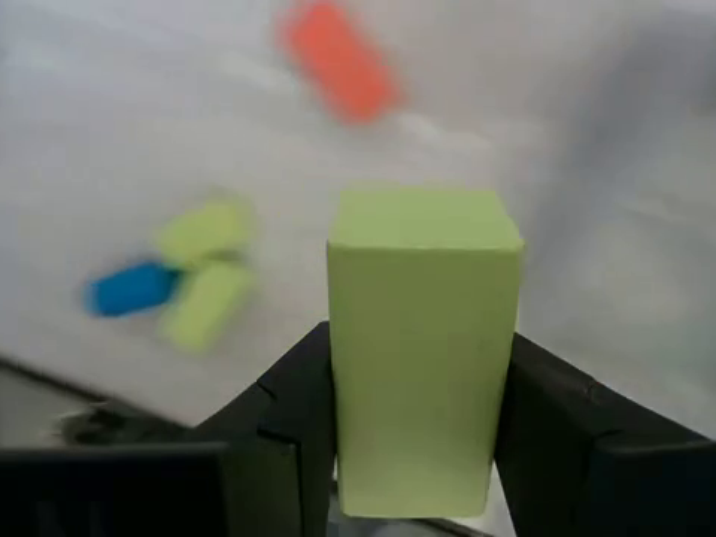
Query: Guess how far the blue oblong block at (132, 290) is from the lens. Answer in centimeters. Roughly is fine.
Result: ~32 cm
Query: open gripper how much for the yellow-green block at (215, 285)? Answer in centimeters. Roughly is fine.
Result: ~4 cm
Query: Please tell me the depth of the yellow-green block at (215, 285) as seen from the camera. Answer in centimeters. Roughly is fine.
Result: ~30 cm
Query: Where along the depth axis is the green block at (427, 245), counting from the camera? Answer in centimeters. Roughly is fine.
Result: ~7 cm
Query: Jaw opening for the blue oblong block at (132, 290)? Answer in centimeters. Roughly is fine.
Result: ~3 cm
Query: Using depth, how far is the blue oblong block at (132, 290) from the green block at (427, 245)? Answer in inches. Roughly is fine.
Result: ~12 in
